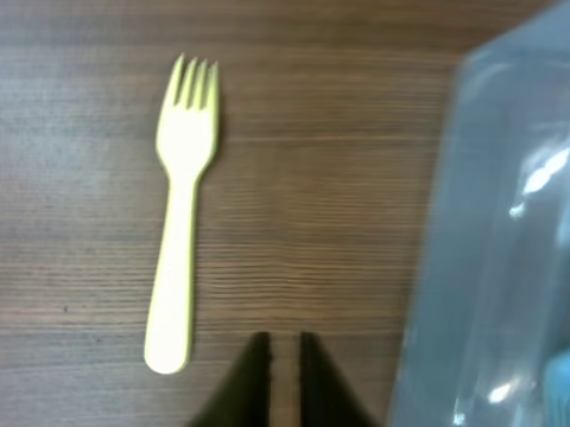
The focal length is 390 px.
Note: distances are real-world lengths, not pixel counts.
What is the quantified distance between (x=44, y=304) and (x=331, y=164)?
6.47 inches

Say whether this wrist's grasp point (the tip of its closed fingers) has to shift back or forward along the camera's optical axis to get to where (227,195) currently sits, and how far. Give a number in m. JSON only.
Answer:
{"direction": "forward", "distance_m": 0.101}

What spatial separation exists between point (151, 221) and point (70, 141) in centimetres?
5.4

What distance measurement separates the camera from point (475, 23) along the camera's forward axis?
0.191m

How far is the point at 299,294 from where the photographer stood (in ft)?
0.680

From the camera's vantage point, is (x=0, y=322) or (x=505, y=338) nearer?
(x=0, y=322)

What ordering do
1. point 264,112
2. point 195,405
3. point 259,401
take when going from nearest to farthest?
1. point 259,401
2. point 264,112
3. point 195,405

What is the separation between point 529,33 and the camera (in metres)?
0.193

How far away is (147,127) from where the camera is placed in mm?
187

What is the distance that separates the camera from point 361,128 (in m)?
0.195

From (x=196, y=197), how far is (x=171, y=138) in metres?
0.031

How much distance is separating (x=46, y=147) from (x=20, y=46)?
0.153 feet

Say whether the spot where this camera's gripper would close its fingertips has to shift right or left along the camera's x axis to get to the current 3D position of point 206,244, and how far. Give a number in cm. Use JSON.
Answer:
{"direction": "left", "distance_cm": 4.0}

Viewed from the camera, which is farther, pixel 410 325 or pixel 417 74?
pixel 410 325

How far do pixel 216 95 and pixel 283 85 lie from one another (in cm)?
3.3

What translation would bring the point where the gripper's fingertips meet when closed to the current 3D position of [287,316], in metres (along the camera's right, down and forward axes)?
(0.002, 0.022, 0.114)

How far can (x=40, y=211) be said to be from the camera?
0.624 feet

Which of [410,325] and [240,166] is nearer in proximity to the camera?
[240,166]

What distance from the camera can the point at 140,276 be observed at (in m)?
0.199

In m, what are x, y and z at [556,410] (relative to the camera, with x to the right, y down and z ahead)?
(0.165, 0.120, 0.230)

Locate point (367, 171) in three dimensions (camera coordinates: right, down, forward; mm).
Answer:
(43, -22, 199)

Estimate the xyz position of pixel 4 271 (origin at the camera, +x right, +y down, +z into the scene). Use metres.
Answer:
(-0.141, 0.029, 0.193)

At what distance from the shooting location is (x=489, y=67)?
195mm

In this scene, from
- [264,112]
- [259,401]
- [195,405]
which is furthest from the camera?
[195,405]

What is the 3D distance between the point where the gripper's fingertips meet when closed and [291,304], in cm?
11.4

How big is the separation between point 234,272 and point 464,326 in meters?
0.135

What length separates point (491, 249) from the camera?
8.33 inches
